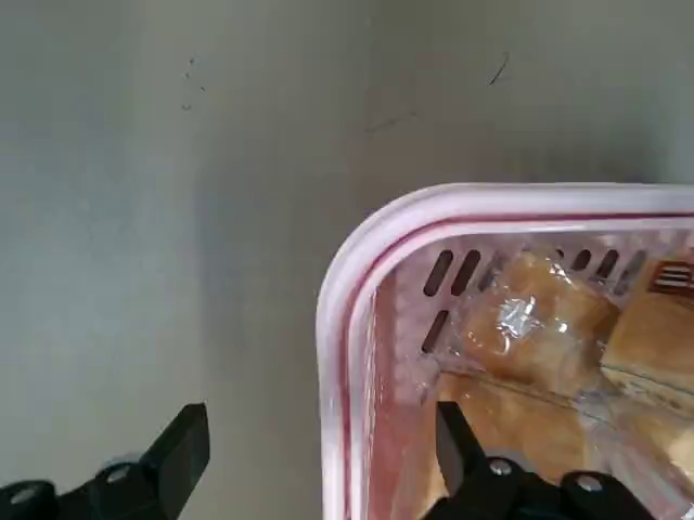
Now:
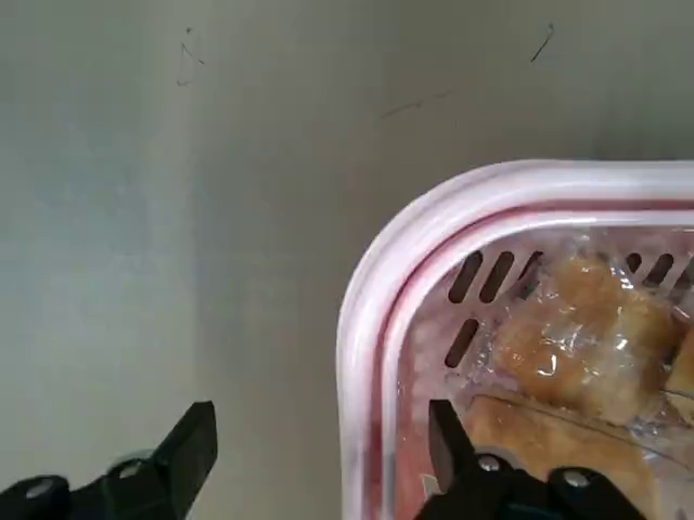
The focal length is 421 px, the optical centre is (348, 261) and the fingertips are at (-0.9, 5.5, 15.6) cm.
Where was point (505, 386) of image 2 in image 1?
[466, 364]
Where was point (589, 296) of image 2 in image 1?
[534, 287]
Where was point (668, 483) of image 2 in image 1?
[598, 440]
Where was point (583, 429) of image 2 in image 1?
[532, 399]
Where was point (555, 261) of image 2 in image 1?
[506, 258]
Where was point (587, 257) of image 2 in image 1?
[534, 255]
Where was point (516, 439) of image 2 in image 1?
[472, 409]
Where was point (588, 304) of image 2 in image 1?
[533, 294]
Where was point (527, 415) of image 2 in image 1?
[484, 389]
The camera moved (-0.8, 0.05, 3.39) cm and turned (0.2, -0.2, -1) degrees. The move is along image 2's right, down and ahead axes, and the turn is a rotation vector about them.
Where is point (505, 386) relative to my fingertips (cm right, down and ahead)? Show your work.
Same point in image 1: (466, 364)
Lens distortion: small
With the camera's turn undone = (466, 364) rotated by (-0.2, 0.2, 1) degrees = (466, 368)
Parallax in x = 466 - 505 = -39 px
Pixels from centre = 466 - 348 = 118 px
Depth = (focal length × move right - pixels from centre × move ahead) / parallax = (421 × (-0.8) - 118 × 3.39) / (-39) = (-336.8 - 400.02) / (-39) = -736.82 / (-39) = 18.9 cm
Right of the camera = (x - centre x) × depth / focal length = (505 - 348) × 18.9 / 421 = 7.0 cm
Down from the camera = (y - centre y) × depth / focal length = (386 - 261) × 18.9 / 421 = 5.6 cm
Offset = (right, down, depth) - fingertips = (7.0, 5.6, 18.9) - (-0.9, 5.5, 15.6) = (7.9, 0.1, 3.3) cm
Would the fingertips close on that exact spot? no
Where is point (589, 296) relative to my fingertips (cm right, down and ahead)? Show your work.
Same point in image 1: (534, 287)
Lens distortion: small
With the camera's turn undone = (534, 287) rotated by (-0.2, 0.2, 1) degrees = (535, 292)
Parallax in x = 535 - 589 = -54 px
Pixels from centre = 535 - 348 = 187 px
Depth = (focal length × move right - pixels from centre × move ahead) / parallax = (421 × (-0.8) - 187 × 3.39) / (-54) = (-336.8 - 633.93) / (-54) = -970.73 / (-54) = 18.0 cm
Right of the camera = (x - centre x) × depth / focal length = (589 - 348) × 18.0 / 421 = 10.3 cm
Down from the camera = (y - centre y) × depth / focal length = (296 - 261) × 18.0 / 421 = 1.5 cm
Offset = (right, down, depth) - fingertips = (10.3, 1.5, 18.0) - (-0.9, 5.5, 15.6) = (11.2, -4.0, 2.4) cm
Would the fingertips close on that exact spot? no
